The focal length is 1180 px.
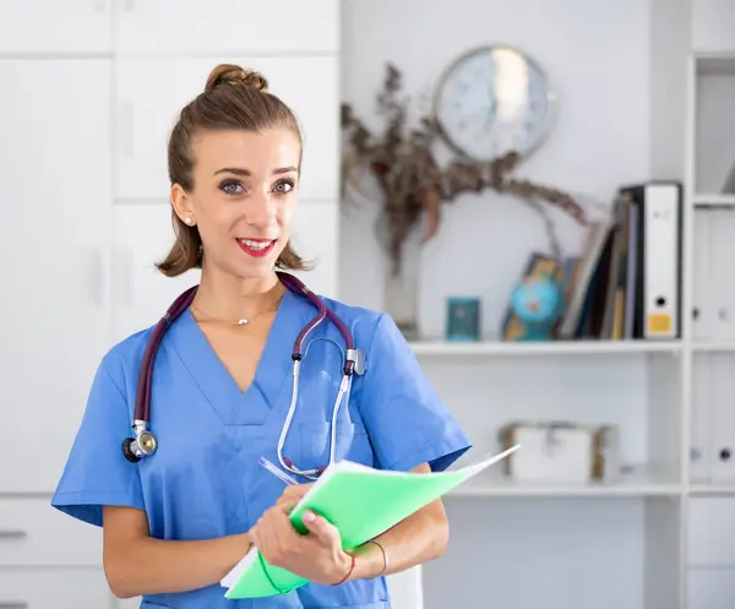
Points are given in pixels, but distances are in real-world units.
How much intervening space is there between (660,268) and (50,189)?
57.3 inches

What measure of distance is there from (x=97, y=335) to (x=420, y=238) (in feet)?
2.82

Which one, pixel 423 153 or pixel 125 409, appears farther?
pixel 423 153

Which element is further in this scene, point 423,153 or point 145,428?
point 423,153

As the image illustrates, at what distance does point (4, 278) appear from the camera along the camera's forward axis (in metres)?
2.71

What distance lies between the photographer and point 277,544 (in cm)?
126

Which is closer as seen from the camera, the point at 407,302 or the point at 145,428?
the point at 145,428

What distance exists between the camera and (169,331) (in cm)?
166

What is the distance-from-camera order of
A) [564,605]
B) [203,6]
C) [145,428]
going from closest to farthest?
[145,428] < [203,6] < [564,605]

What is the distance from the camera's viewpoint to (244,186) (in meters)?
1.52

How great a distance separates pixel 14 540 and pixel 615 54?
6.37 ft

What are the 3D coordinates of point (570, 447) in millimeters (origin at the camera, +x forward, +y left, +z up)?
(2922, -500, -354)

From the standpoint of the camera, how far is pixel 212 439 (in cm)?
154

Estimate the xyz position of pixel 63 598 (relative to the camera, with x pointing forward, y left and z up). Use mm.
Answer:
(2695, 693, -669)

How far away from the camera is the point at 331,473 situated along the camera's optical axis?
112 centimetres

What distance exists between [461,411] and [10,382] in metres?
1.16

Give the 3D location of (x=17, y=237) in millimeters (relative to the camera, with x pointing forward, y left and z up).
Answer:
(2705, 799, 154)

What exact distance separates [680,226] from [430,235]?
612 mm

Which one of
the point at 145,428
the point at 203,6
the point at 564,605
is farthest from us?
the point at 564,605

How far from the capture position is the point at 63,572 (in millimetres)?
2703

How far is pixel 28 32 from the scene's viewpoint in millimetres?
2682

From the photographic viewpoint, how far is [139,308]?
8.87ft

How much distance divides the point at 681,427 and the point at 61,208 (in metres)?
1.56
